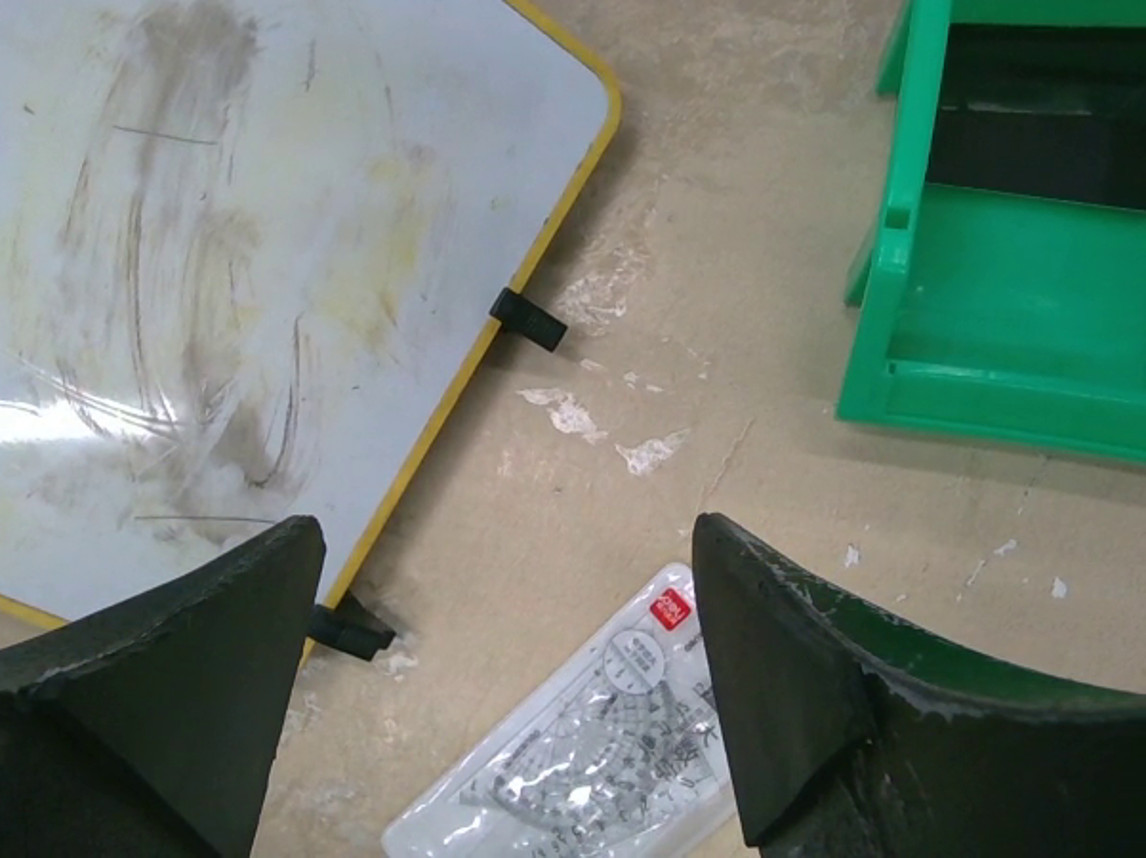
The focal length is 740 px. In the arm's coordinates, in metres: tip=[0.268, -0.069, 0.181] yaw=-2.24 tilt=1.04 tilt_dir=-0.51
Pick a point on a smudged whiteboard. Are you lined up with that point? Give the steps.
Smudged whiteboard: pixel (212, 229)
Going straight down, the gripper lands at: (619, 540)
Error right in the image ≈ -0.134 m
Error up in the image ≈ 0.110 m
Image right, in the arm's axes = (cos(yaw), sin(yaw)) = (cos(-2.24), sin(-2.24)) = (-0.620, -0.784)
Image up, in the arm's axes = (-sin(yaw), cos(yaw)) = (0.784, -0.620)
Move = error right × image right + error up × image up = -0.134 × (-0.620, -0.784) + 0.110 × (0.784, -0.620) = (0.169, 0.037) m
Goal = tip + move = (0.268, -0.069) + (0.169, 0.037) = (0.437, -0.032) m
Length of the move = √(0.169² + 0.037²) = 0.173 m
Lined up (within 0.02 m)? 0.173 ≥ 0.02, so no
